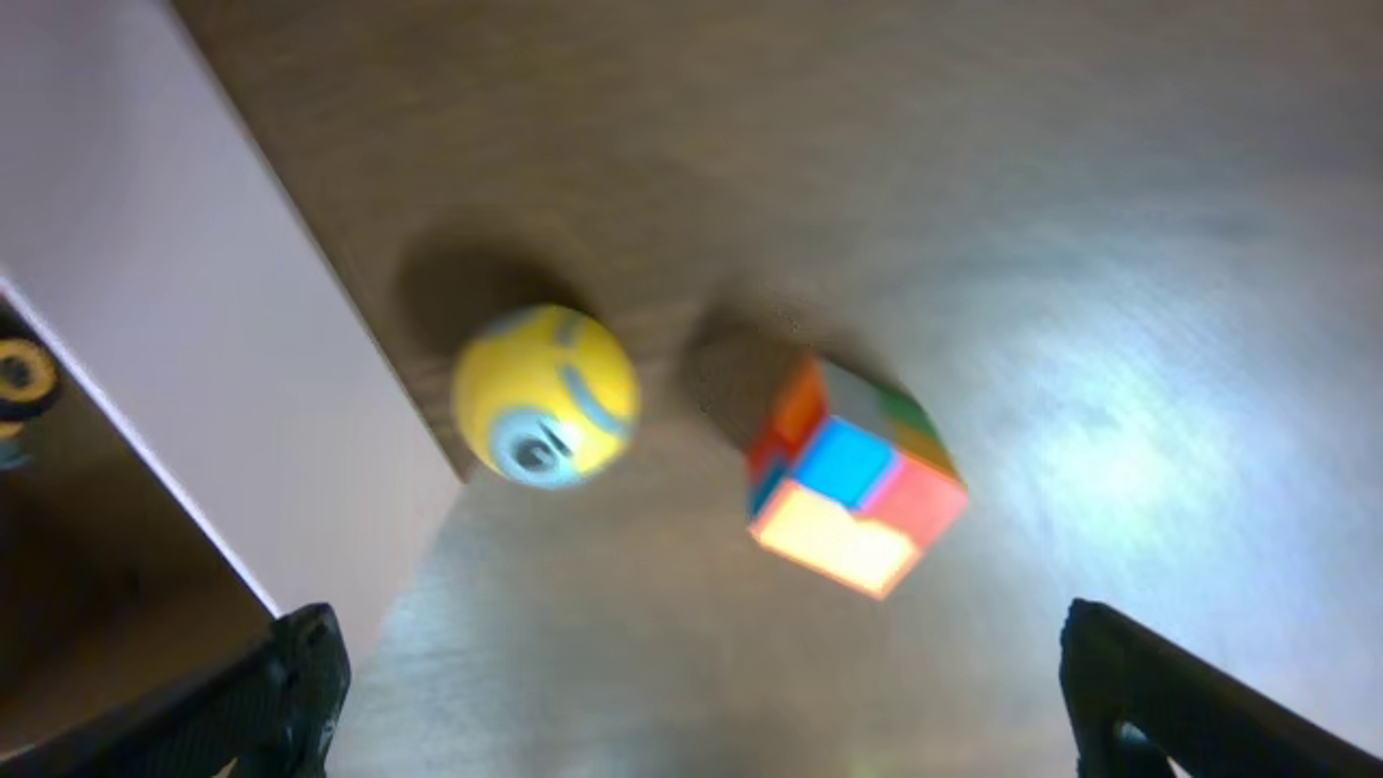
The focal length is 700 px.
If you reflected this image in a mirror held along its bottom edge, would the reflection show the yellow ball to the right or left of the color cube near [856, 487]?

left

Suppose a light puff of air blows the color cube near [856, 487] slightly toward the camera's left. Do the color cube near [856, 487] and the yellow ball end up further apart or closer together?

closer together

